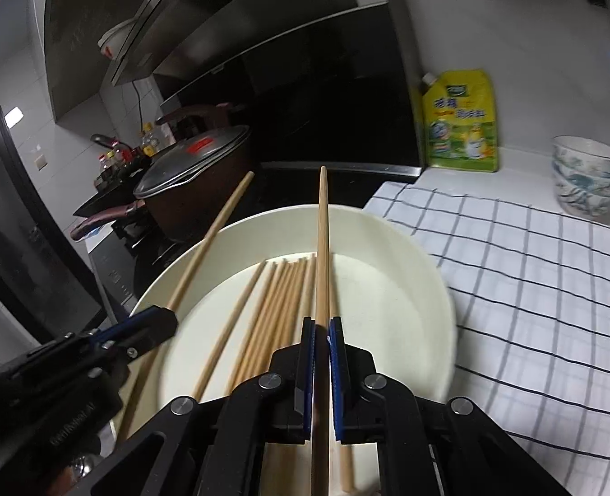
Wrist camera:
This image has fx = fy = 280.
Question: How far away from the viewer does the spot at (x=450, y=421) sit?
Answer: ~5.6 centimeters.

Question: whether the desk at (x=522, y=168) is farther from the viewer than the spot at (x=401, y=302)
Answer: Yes.

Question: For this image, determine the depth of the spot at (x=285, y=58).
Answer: ~43.8 centimeters.

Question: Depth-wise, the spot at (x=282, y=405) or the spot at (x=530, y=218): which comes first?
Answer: The spot at (x=282, y=405).

